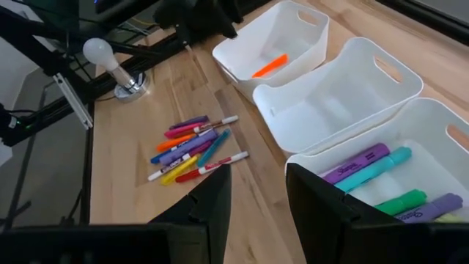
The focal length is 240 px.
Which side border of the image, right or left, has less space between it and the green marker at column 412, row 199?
right
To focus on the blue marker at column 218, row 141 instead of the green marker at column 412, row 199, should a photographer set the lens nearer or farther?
farther
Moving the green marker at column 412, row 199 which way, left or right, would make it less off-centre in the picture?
left
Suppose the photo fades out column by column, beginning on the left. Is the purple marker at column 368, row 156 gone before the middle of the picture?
no
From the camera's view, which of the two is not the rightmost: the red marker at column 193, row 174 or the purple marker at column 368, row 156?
the red marker
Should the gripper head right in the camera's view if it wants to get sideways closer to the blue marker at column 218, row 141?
no
